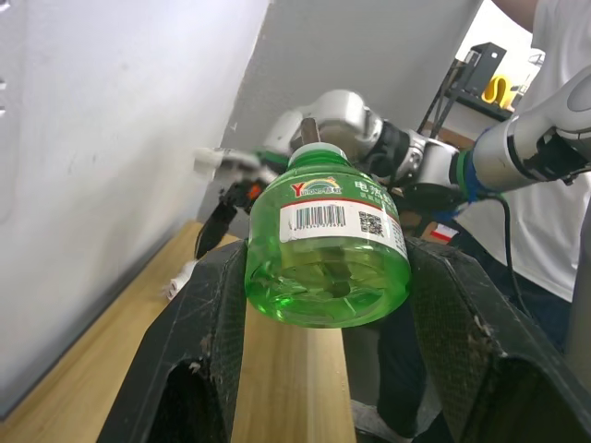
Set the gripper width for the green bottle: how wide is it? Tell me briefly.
The green bottle: about 3.9 centimetres.

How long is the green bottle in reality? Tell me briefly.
About 6.0 centimetres, I think.

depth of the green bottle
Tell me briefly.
The depth is 8.3 centimetres.

